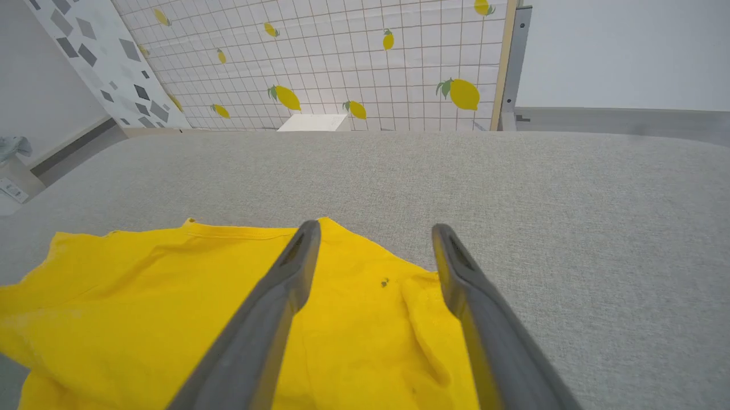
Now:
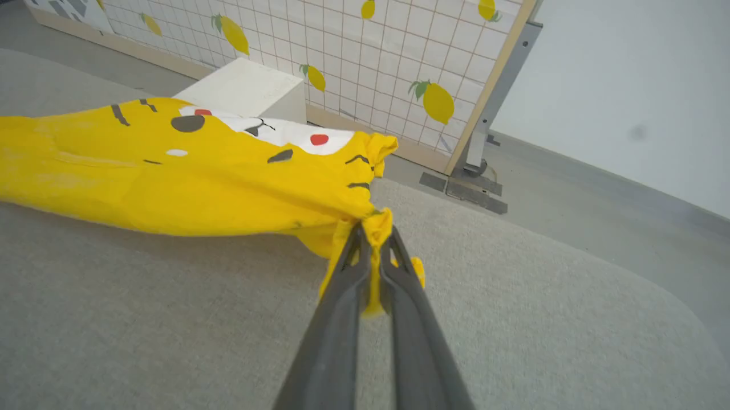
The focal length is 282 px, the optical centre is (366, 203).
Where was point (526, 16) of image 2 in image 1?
[515, 3]
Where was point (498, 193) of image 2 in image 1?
hidden
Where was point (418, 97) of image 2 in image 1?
[446, 94]
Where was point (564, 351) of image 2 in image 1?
[624, 174]
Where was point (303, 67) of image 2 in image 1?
[346, 104]
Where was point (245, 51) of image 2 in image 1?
[297, 108]
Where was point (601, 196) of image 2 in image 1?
[648, 135]
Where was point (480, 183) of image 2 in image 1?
hidden
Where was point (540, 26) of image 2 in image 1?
[530, 7]
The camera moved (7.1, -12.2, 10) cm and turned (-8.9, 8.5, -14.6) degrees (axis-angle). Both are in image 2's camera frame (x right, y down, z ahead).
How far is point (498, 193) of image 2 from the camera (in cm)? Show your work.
Same point in image 1: hidden, so can't triangulate
Depth ≈ 82.0 cm
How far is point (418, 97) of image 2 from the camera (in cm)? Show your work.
Same point in image 1: (446, 94)
Lens distortion: small
Corrected for the turn = (446, 94) rotated by (8.9, -8.5, 14.6) degrees = (438, 66)
Disparity in y = 66 − 97 = -31 px
Pixels from centre = 66 − 203 = -137 px
Depth = (focal length × move down − pixels from centre × move ahead) ÷ disparity = (282 × (-12.2) − (-137) × 10) ÷ (-31) = (-3440.4 − (-1370)) ÷ (-31) = -2070.4 ÷ (-31) = 66.8 cm
